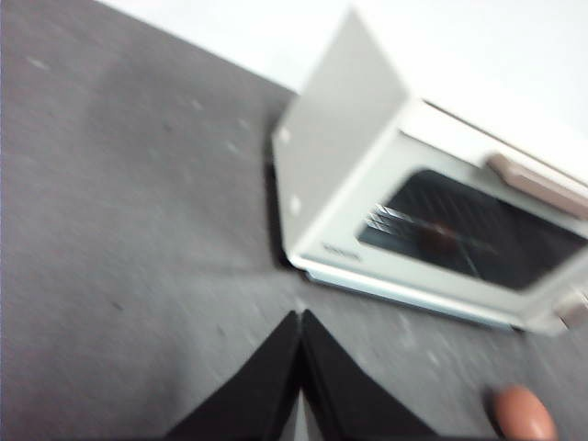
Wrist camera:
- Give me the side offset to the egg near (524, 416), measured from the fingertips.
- 19.9 centimeters right.
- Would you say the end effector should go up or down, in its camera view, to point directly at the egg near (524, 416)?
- Down.
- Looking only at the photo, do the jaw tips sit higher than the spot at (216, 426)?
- Yes.
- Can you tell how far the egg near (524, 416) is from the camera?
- 37.5 centimeters.
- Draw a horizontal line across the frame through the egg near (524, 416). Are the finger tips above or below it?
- Above.
